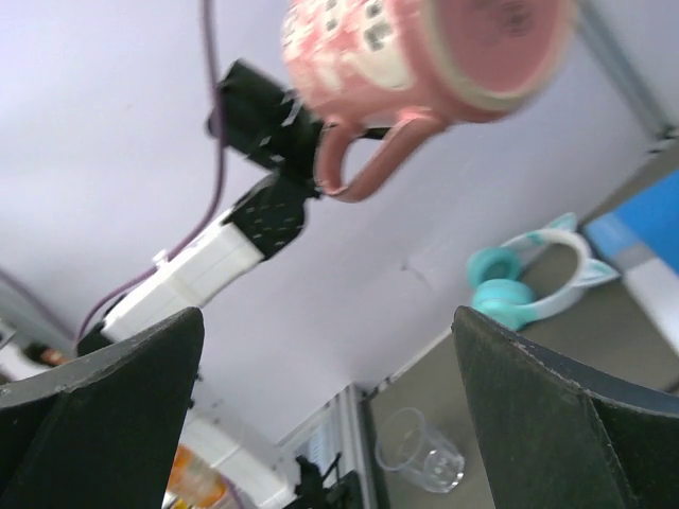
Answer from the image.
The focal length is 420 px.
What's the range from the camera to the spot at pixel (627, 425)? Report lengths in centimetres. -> 6.2 centimetres, roughly.
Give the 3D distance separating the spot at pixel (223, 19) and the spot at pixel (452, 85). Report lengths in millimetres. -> Somewhere around 566 millimetres.
